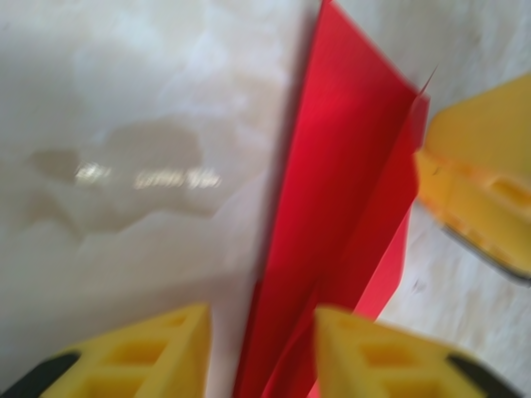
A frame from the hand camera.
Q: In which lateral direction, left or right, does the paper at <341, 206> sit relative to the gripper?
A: Right.
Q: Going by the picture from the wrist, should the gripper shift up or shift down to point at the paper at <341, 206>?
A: Up.
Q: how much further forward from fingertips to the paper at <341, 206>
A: 4.8 centimeters.
